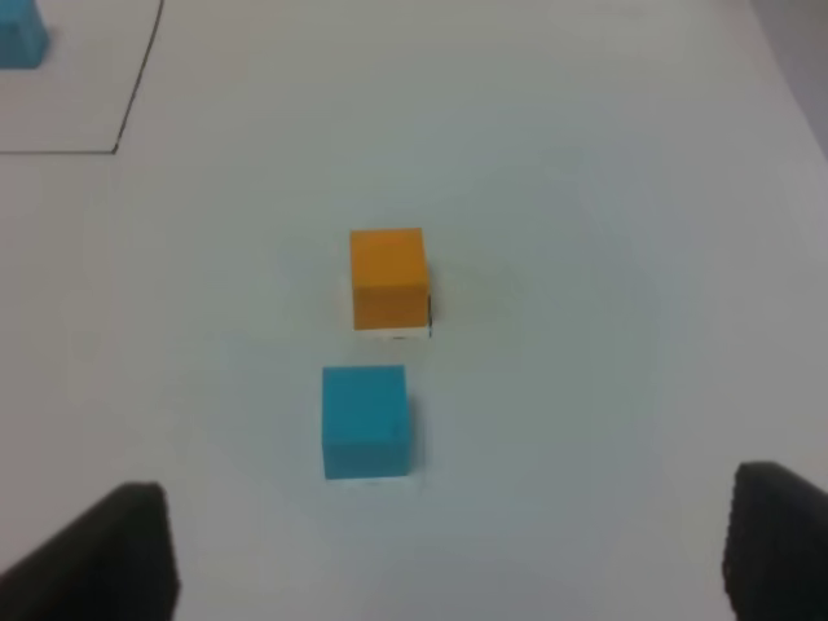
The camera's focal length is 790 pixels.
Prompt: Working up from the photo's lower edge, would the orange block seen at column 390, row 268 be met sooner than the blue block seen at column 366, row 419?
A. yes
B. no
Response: B

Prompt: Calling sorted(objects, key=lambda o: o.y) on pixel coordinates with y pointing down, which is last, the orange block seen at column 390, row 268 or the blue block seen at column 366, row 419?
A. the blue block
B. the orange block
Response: A

